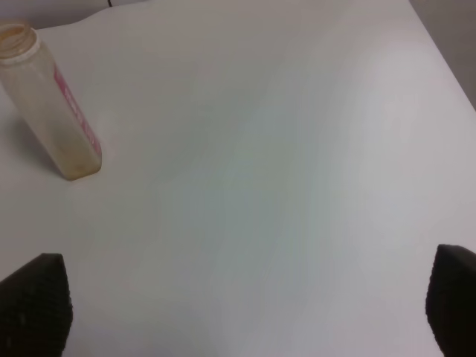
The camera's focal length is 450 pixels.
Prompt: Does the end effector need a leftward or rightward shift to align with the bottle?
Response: Left

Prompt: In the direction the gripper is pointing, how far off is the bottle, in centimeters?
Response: 26.2 centimetres

